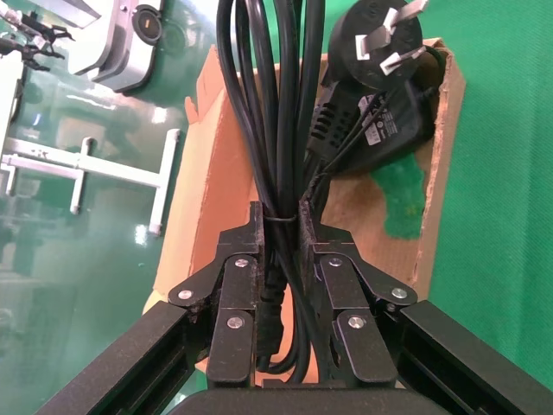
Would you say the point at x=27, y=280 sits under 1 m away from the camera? no
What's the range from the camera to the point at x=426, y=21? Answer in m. 0.28 m
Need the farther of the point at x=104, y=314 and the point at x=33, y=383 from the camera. the point at x=33, y=383
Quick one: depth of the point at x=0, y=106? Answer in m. 1.15 m
